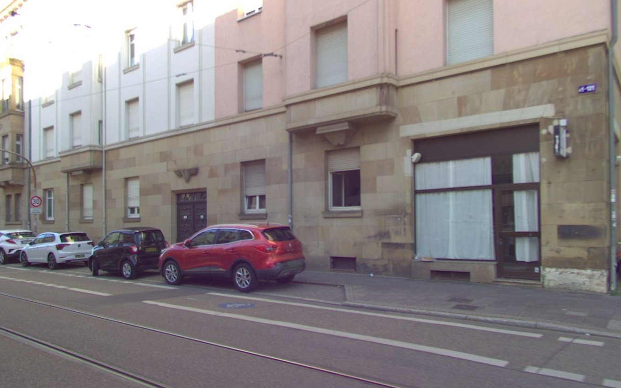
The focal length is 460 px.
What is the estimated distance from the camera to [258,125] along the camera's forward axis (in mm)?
15923

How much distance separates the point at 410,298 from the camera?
31.8 ft

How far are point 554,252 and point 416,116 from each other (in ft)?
14.9

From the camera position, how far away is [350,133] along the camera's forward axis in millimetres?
13500

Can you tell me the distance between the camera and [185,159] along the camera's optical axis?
18.1m

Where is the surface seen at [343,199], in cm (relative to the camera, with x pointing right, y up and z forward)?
(117, -19, 1731)

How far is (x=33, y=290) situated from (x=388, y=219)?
31.7ft

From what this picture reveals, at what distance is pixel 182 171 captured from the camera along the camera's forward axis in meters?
18.2

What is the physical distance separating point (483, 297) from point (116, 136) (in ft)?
58.2

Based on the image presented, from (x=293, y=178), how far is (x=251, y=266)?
4.77m

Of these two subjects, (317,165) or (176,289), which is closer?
(176,289)

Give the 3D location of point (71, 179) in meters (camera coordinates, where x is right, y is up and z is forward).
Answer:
(-12.79, 0.78, 23.60)

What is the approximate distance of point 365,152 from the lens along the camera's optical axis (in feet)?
44.1

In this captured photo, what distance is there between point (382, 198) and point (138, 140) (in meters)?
12.2

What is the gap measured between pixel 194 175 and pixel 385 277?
8.56 meters

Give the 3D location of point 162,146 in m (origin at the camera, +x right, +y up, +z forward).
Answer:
(-6.26, 1.96, 19.04)

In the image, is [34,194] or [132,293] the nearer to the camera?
[132,293]

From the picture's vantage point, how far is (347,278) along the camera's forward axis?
42.8ft

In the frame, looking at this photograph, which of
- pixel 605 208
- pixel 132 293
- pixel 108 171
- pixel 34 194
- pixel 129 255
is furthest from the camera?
pixel 34 194

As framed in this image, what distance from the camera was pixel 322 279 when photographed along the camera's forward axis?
13.1 meters

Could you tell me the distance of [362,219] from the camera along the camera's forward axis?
526 inches

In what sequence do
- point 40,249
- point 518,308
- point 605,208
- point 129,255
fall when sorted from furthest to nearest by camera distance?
point 40,249 → point 129,255 → point 605,208 → point 518,308

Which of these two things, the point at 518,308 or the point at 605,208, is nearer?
the point at 518,308
